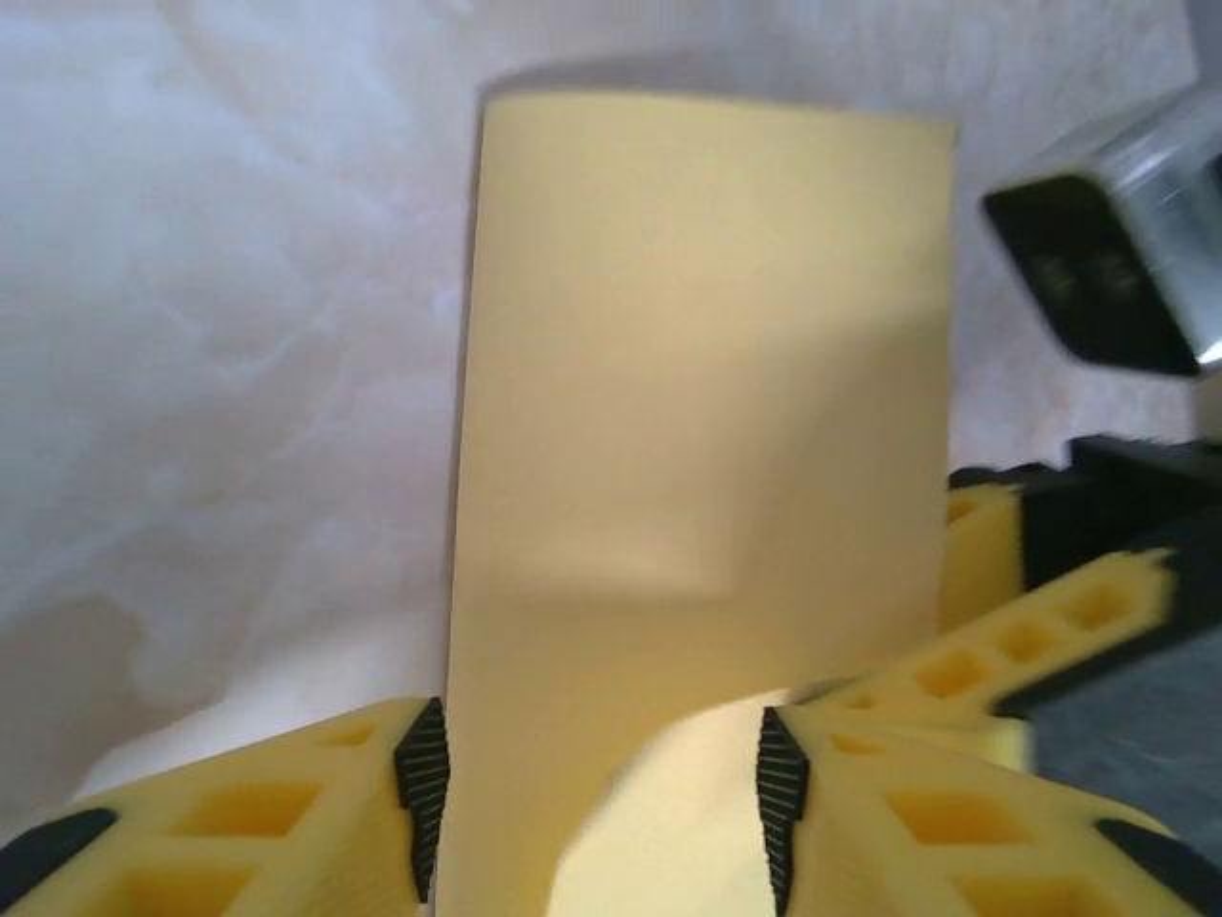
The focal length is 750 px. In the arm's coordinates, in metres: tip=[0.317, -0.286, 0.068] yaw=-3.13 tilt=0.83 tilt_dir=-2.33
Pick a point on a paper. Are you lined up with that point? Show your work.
Paper: at (707, 383)
Going straight down, the gripper lands at: (422, 676)
Gap right in the image ≈ 0.043 m
Gap up in the image ≈ 0.056 m
Image right, in the arm's axes = (cos(yaw), sin(yaw)) = (cos(-3.13), sin(-3.13)) = (-1.000, -0.012)
Image up, in the arm's axes = (-sin(yaw), cos(yaw)) = (0.012, -1.000)
Move = gap right × image right + gap up × image up = 0.043 × (-1.000, -0.012) + 0.056 × (0.012, -1.000) = (-0.042, -0.057) m
New position = tip + move = (0.317, -0.286) + (-0.042, -0.057) = (0.275, -0.343) m
Distance to move = √((-0.042)² + (-0.057)²) = 0.071 m
Lined up (within 0.02 m)? 0.071 ≥ 0.02, so no
